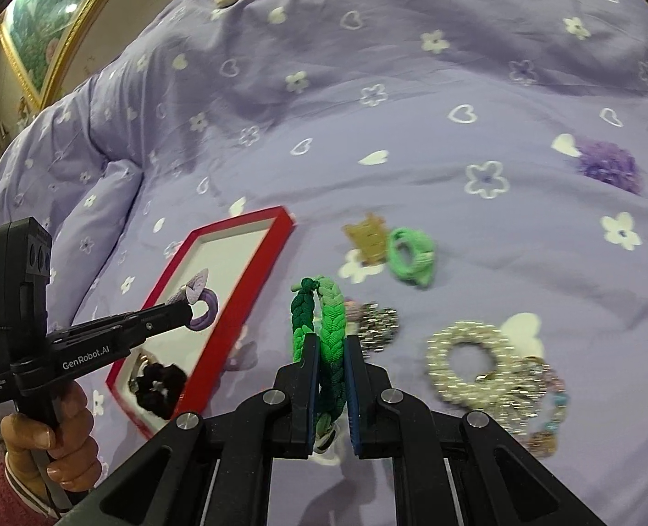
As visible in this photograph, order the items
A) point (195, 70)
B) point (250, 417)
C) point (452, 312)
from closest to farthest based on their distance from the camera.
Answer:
1. point (250, 417)
2. point (452, 312)
3. point (195, 70)

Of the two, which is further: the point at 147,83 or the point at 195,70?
the point at 147,83

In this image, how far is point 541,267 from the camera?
0.536 ft

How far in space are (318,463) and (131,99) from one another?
828 mm

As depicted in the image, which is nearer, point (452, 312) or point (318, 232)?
point (452, 312)

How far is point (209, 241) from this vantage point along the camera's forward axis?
0.431 meters

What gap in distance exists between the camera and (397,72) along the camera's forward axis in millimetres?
362

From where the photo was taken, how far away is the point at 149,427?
0.220 m

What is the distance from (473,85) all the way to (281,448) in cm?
45.4

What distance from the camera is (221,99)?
471mm

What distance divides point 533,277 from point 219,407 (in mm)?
271

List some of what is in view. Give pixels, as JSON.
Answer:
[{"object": "green braided bracelet", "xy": [328, 317]}]

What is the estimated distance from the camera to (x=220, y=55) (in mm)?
409

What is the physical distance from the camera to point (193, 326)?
0.641 feet

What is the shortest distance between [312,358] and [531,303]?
159mm

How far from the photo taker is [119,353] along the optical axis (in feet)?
0.416

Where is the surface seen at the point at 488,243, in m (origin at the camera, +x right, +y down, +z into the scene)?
(0.131, -0.016, 0.198)

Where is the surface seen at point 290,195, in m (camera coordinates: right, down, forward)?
(-0.046, -0.092, 0.376)
